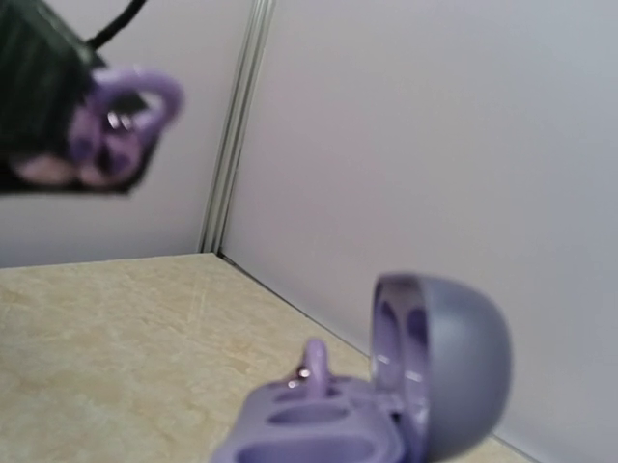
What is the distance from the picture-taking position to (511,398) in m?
0.60

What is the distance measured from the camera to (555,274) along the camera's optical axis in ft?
1.83

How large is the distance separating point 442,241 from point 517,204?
0.12 meters

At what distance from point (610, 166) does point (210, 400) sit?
0.53m

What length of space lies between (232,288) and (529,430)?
0.50 metres

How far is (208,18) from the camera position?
816 mm

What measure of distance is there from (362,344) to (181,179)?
450 millimetres

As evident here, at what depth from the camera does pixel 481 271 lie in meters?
0.63

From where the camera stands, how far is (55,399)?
45.1 cm

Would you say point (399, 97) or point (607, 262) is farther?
point (399, 97)

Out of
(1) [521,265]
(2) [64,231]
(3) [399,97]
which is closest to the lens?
(1) [521,265]

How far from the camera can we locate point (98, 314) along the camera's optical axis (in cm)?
62.6

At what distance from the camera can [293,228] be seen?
0.86 m

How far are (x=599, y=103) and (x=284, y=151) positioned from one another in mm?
518

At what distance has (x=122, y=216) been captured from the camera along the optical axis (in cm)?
84.6

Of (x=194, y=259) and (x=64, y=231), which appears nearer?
(x=64, y=231)

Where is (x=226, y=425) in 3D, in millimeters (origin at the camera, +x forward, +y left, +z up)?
(489, 81, -202)

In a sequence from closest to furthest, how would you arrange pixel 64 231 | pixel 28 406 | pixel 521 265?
1. pixel 28 406
2. pixel 521 265
3. pixel 64 231

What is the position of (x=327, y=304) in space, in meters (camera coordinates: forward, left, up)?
(0.809, -0.039, -0.120)

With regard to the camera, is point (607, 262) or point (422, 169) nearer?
point (607, 262)

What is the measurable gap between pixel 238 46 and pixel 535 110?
555 mm

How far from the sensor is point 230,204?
3.207 ft

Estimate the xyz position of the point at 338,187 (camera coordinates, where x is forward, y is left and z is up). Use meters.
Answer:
(0.787, -0.055, 0.071)
